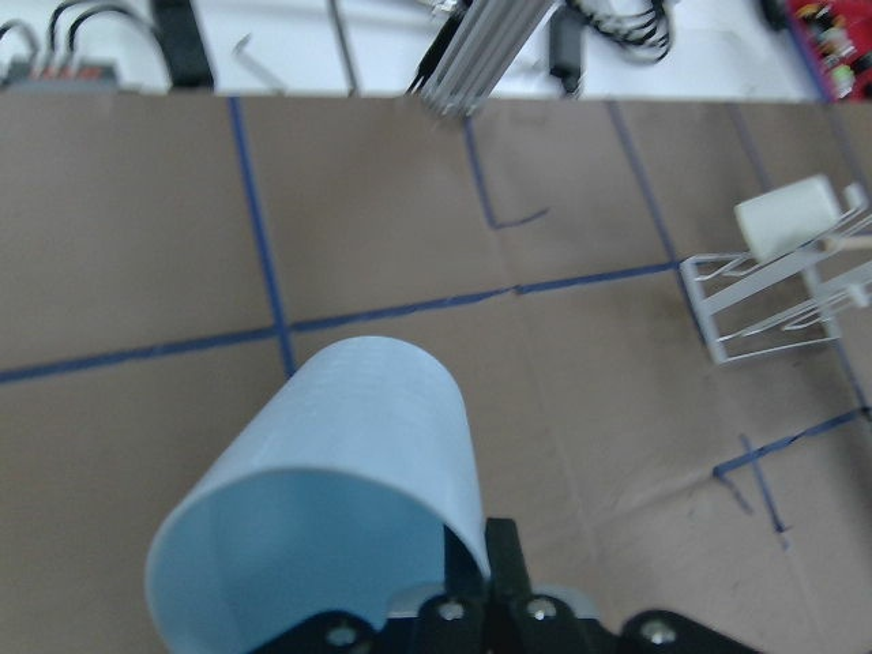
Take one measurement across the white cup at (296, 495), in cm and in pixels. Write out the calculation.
True size ≈ 7.6 cm
Edges: (167, 519), (474, 463)
Size in pixels = √((474 - 167)² + (519 - 463)²) = 312 px
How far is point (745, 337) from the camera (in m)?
0.781
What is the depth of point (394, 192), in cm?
64.4
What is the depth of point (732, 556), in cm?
65.6
